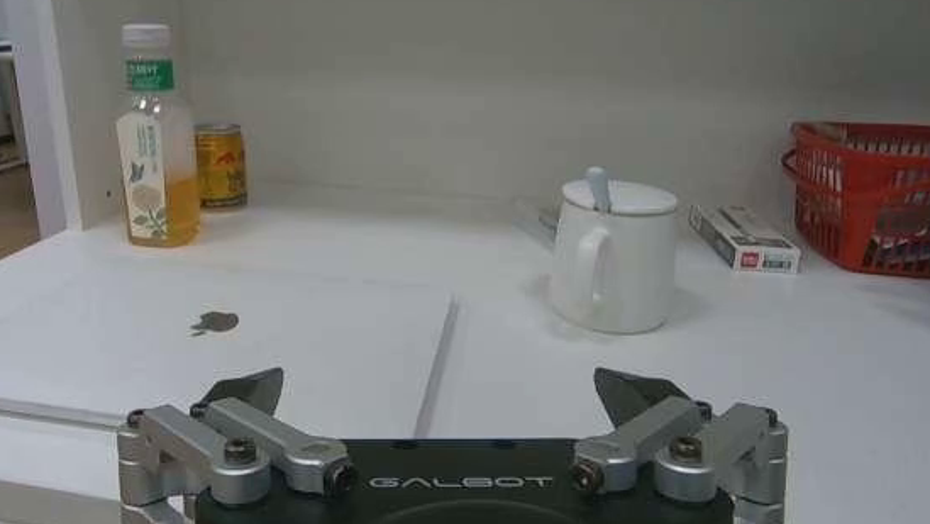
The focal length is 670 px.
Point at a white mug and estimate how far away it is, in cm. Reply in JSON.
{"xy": [612, 282], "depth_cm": 47.3}
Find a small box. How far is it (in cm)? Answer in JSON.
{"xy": [744, 239], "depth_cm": 62.3}
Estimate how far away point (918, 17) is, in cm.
67.7
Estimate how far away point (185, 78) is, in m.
0.840
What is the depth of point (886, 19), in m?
0.683
